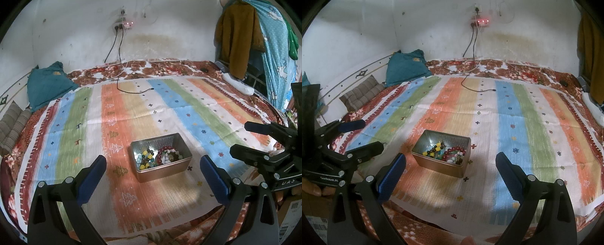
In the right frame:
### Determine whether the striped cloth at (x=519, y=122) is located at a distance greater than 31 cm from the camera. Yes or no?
yes

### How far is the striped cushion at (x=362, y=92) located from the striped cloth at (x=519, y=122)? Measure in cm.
102.5

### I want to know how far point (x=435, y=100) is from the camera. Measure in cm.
58.5

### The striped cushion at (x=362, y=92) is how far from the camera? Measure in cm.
67.6

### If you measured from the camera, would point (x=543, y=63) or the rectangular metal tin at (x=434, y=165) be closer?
rectangular metal tin at (x=434, y=165)

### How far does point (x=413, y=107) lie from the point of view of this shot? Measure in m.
0.552

